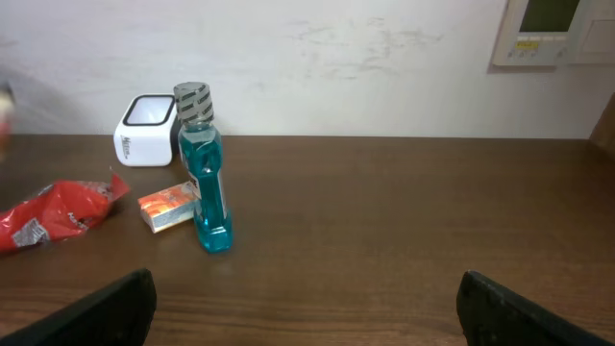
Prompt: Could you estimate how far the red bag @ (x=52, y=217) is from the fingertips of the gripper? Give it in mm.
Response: 371

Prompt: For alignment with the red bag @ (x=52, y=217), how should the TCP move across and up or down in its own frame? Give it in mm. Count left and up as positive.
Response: [280, -116]

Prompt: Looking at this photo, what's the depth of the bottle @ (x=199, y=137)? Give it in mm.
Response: 279

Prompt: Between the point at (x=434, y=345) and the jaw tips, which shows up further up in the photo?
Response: the jaw tips

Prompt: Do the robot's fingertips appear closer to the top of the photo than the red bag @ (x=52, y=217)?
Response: no

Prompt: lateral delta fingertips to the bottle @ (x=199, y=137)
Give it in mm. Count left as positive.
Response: 95

